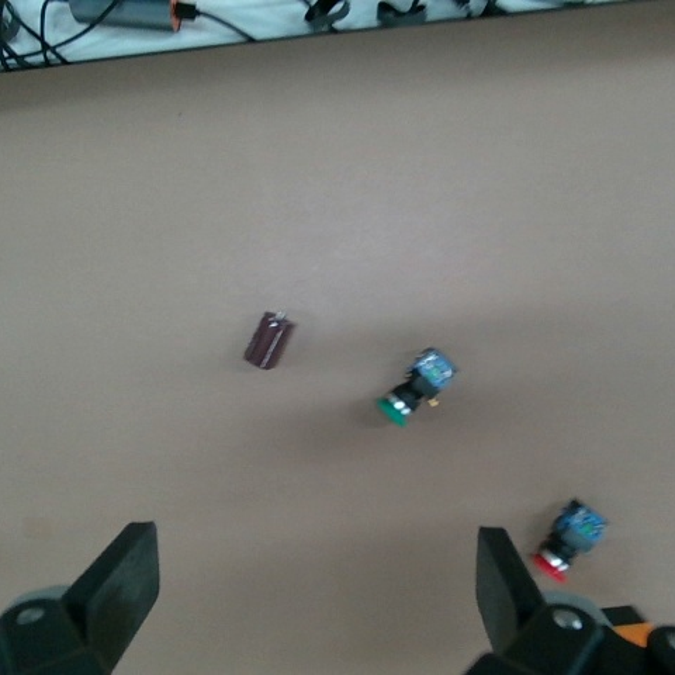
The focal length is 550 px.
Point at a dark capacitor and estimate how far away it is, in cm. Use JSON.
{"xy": [265, 350], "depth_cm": 52.4}
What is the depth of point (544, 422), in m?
0.555
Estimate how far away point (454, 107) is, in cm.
52.5
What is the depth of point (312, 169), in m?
0.532
